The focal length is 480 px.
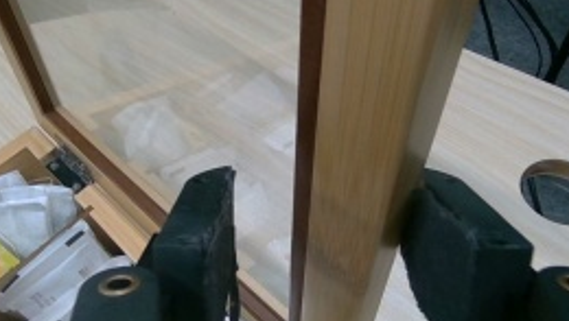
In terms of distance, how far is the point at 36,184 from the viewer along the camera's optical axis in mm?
272

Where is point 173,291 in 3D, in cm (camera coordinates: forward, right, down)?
(7.0, -1.6, 2.0)

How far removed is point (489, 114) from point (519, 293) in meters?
0.30

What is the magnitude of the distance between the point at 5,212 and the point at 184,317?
218 millimetres

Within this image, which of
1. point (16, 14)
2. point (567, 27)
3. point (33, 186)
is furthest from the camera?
point (567, 27)

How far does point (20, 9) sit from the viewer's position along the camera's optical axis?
217mm

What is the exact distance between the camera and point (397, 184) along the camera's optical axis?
0.269ft

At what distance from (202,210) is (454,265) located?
42mm

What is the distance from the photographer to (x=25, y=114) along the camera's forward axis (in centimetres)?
39.8

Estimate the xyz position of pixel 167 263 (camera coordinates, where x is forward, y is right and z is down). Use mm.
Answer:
(69, -17, 15)

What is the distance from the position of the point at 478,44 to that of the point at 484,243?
1.39 metres

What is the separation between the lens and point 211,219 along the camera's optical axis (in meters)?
0.08

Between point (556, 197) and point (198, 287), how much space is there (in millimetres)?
303

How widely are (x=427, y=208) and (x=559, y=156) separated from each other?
0.28 m

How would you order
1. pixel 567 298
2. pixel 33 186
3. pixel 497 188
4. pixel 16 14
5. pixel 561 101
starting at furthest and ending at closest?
pixel 561 101 > pixel 497 188 > pixel 33 186 > pixel 16 14 > pixel 567 298

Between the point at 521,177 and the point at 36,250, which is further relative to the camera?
the point at 521,177

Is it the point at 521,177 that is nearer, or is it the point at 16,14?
the point at 16,14

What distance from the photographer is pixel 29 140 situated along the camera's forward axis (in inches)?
10.75

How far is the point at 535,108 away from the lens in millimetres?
346

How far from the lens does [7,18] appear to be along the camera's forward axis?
224 mm

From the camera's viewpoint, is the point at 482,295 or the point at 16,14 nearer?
the point at 482,295

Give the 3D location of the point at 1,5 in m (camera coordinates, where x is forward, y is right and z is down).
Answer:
(0.218, -0.131, -0.072)

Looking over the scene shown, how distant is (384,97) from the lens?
7.1 centimetres
